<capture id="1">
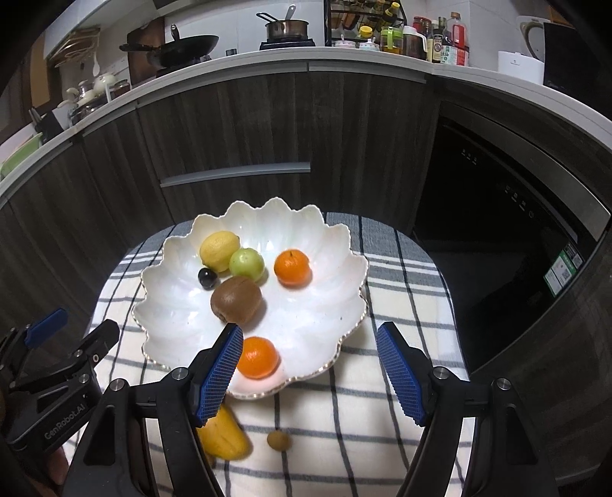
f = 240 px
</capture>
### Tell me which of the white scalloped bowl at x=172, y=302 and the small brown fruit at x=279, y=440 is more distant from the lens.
the white scalloped bowl

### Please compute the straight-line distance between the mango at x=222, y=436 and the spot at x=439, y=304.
about 12.2 in

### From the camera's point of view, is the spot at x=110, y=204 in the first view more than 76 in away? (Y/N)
N

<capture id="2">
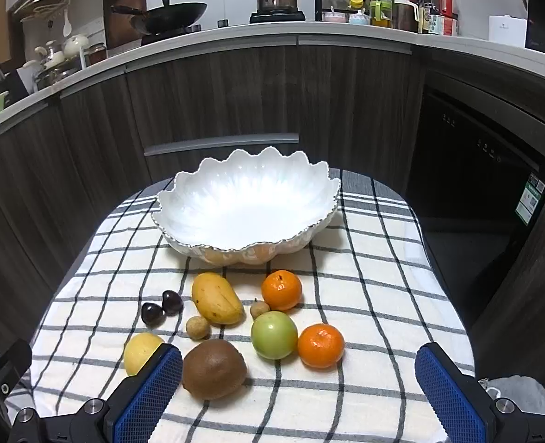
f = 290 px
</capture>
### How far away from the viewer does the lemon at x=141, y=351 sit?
about 9.0 in

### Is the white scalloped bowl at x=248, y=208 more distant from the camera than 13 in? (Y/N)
Y

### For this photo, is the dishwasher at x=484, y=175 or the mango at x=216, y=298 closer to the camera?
the mango

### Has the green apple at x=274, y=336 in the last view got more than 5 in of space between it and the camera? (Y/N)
Y

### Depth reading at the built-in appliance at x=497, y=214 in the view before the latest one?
about 14.7 in

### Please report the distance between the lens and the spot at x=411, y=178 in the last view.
about 36.2 in

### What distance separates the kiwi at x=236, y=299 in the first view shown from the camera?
about 9.8 in

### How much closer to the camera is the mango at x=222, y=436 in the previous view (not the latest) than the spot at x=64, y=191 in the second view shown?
32.0 in

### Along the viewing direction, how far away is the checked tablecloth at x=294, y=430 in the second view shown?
about 8.0 in

